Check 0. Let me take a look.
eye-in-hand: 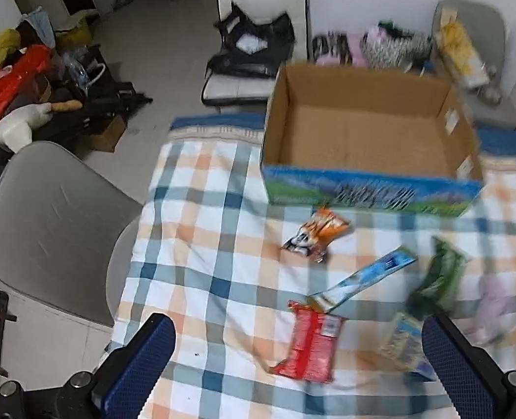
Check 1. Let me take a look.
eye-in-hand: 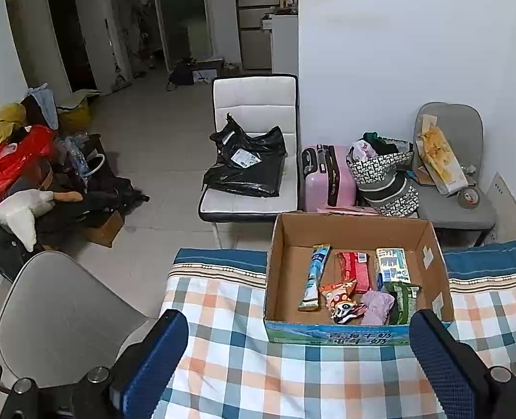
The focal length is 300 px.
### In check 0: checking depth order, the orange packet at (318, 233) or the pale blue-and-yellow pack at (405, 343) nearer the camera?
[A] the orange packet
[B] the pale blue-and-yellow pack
B

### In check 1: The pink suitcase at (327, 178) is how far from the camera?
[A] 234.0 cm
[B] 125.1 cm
B

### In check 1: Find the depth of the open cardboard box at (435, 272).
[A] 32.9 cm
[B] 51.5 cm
B

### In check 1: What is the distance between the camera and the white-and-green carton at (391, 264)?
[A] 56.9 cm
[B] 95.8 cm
A

